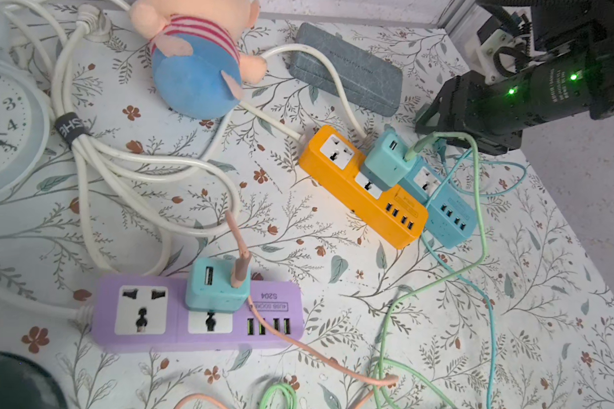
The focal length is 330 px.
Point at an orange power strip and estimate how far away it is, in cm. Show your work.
Location: (391, 211)
Opposite edges: (309, 141), (419, 236)
Span in the image = √((419 − 309)² + (236 − 141)²) = 145 px
Real span ≈ 15.5 cm
Depth = focal length × real span / span in the image = 330 × 15.5 / 145 = 35.3 cm
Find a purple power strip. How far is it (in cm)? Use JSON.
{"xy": [143, 319], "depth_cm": 23.7}
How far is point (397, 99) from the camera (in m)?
0.448
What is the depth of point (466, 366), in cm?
35.8
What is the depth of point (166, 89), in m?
0.301
